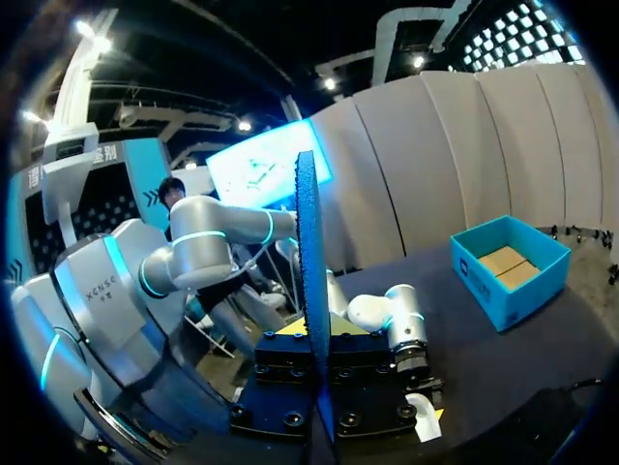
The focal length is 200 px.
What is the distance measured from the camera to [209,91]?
112.01 inches

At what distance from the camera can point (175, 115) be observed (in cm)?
280.3

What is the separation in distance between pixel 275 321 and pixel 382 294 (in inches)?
39.18

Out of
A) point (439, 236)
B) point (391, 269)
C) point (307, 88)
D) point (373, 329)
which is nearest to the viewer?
point (373, 329)

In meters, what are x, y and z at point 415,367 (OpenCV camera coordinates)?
(0.169, 0.238, 0.293)

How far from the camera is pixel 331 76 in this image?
383.3 centimetres

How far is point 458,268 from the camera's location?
1.989ft

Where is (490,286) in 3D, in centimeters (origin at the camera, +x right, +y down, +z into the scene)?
(42.7, 12.2, 38.0)

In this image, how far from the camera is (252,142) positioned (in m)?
1.611

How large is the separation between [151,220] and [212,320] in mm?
1546

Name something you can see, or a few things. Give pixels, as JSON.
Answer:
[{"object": "insole", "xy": [310, 272]}]

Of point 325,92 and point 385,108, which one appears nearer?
point 385,108

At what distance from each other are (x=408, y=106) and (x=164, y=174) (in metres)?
2.840

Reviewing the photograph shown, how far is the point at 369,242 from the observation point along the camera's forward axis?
82.45 inches

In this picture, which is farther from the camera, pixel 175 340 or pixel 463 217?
pixel 463 217

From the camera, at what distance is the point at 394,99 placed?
4.609 ft

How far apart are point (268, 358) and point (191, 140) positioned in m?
5.353

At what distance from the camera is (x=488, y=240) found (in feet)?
1.996
